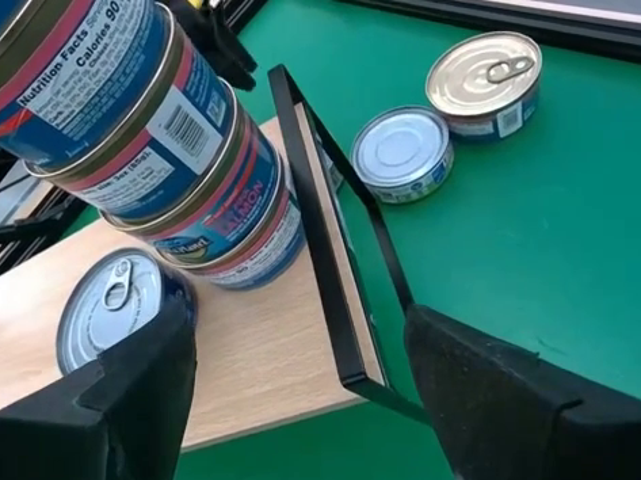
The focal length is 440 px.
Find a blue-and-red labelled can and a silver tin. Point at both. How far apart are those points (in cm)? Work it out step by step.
Blue-and-red labelled can: pixel (142, 170), depth: about 16.3 cm
Silver tin: pixel (401, 147), depth: about 38.4 cm
Offset in the image plane: about 17.6 cm
Depth offset = 38.4 - 16.3 = 22.1 cm
Total distance = sqrt(offset in the image plane^2 + depth offset^2) = sqrt(17.6^2 + 22.1^2) = 28.3 cm
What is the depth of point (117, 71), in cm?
14.1
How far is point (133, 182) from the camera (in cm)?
16.5
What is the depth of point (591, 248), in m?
0.303
